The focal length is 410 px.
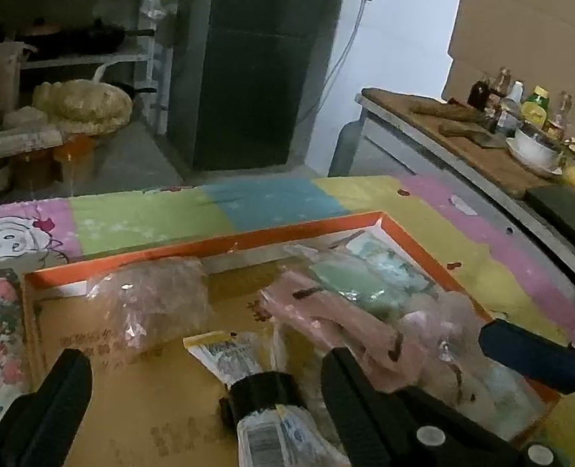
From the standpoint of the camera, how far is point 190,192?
15.22 inches

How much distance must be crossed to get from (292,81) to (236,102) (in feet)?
1.117

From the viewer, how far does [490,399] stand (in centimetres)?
20.7

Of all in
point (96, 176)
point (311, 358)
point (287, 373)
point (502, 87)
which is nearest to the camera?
point (287, 373)

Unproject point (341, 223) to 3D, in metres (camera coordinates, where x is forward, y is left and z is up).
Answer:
(0.342, -0.045, 0.008)

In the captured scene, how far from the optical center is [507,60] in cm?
122.3

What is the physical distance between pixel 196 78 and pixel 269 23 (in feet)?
1.428

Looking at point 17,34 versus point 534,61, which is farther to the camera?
point 17,34

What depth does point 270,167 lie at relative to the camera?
2.318 metres

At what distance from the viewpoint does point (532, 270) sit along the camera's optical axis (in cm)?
41.8

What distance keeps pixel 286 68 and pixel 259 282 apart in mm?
1860

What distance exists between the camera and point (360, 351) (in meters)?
0.201

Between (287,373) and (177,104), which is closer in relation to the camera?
(287,373)

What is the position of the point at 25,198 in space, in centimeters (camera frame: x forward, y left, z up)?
(77.0, 57.6, 8.4)

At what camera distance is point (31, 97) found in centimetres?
127.9

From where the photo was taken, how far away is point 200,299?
0.772 ft

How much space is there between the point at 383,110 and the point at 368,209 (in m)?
0.770

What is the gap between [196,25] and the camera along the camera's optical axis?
1.665 meters

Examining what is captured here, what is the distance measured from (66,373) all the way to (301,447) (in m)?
0.115

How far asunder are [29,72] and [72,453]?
1814 millimetres

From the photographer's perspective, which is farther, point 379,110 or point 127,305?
point 379,110

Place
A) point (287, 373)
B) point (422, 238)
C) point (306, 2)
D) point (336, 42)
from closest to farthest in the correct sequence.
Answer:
point (287, 373)
point (422, 238)
point (306, 2)
point (336, 42)

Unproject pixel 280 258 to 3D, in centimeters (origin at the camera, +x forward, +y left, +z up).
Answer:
(31.9, 0.6, -2.0)
